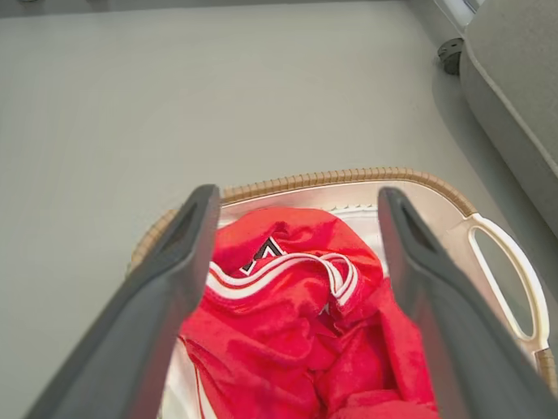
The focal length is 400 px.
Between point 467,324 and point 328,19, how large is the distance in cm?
76.0

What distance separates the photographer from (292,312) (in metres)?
0.29

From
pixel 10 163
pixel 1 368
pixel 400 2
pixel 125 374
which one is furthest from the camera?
pixel 400 2

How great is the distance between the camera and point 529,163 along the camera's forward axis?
1.616 feet

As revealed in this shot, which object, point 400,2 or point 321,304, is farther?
point 400,2

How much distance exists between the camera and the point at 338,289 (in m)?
0.31

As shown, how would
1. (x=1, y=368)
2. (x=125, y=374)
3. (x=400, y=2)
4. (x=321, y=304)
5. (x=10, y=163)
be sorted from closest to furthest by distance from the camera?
(x=125, y=374) → (x=321, y=304) → (x=1, y=368) → (x=10, y=163) → (x=400, y=2)

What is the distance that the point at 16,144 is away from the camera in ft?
1.65

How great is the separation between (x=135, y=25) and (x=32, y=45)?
6.17 inches

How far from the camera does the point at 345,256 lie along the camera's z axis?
32.9 cm

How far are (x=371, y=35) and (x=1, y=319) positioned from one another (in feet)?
2.34

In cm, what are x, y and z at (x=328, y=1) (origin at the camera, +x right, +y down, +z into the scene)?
(9.7, -40.6, 75.4)

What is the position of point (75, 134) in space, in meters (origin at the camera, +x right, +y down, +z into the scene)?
(-0.269, -0.100, 0.524)

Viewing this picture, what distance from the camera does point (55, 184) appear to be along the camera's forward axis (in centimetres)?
48.4

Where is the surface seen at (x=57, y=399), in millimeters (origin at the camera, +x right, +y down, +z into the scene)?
(-35, 30, 61)

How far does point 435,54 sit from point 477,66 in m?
0.21

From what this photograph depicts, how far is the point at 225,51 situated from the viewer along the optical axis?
64.4cm

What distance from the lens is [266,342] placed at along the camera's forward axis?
28.8cm

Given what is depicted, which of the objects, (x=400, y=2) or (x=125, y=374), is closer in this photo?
(x=125, y=374)

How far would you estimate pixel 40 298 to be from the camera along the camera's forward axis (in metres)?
0.42

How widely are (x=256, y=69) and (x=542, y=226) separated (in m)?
0.50

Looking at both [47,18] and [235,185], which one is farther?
[47,18]

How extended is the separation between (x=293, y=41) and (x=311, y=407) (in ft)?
1.94
